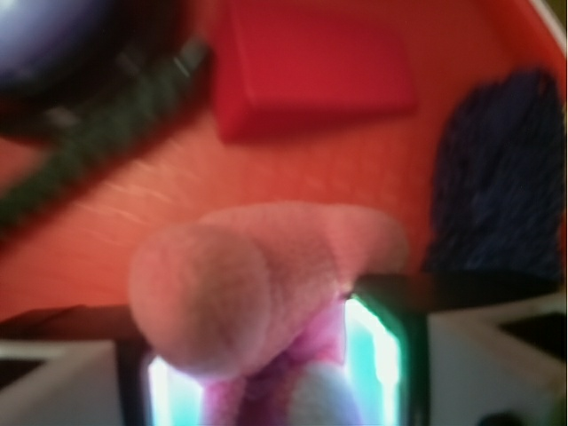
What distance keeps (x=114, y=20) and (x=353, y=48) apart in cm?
6.5

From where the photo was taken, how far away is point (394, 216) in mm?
93

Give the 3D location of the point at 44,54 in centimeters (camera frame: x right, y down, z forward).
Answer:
(-5.4, -3.9, 6.4)

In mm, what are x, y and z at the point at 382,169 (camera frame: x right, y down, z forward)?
(36, -16, 94)

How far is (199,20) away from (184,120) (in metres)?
0.034

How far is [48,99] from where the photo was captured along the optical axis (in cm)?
7.2

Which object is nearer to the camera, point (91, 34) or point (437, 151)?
point (91, 34)

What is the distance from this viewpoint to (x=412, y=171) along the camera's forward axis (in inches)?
3.71

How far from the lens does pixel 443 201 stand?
0.089m

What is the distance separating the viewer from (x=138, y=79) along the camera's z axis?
0.078 meters

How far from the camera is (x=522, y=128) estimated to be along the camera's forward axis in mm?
80

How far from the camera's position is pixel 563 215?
0.270ft

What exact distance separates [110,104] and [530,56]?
0.465ft

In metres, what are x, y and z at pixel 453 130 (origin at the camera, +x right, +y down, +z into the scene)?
(0.058, -0.028, 0.089)

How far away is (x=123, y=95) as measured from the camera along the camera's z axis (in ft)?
0.254

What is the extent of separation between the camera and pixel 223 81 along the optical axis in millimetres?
78

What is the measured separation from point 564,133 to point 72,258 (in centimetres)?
15.5

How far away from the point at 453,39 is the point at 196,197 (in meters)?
0.104

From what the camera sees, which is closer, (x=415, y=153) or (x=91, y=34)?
(x=91, y=34)

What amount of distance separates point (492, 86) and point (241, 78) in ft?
0.256

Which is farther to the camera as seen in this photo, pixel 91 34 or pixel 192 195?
pixel 192 195
